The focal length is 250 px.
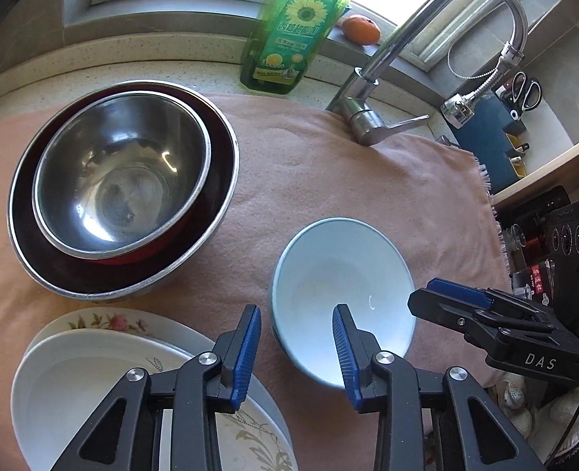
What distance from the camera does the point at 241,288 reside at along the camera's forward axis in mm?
171

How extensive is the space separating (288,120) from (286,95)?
0.353 ft

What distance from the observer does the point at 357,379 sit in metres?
0.069

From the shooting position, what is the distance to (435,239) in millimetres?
282

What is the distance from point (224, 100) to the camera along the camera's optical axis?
0.236 m

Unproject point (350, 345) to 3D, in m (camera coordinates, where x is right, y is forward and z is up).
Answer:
(0.023, 0.086, -0.042)

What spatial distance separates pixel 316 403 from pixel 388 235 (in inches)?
7.01

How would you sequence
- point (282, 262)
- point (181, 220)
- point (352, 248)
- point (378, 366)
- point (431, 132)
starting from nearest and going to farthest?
point (378, 366)
point (181, 220)
point (282, 262)
point (352, 248)
point (431, 132)

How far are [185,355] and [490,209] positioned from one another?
0.529m

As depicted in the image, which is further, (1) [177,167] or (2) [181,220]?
(1) [177,167]

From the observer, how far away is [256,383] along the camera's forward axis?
0.128m

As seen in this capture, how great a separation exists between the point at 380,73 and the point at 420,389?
0.309 m

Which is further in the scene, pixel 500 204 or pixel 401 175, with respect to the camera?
pixel 500 204

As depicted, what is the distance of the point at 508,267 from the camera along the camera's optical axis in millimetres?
341

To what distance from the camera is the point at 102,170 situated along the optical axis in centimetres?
12.6

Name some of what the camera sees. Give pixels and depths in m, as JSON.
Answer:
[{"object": "steel bowl", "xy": [117, 172], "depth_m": 0.134}]

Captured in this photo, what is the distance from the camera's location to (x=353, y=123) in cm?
27.2

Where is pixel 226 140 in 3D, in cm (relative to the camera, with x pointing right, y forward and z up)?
(-3.6, 13.1, 5.4)
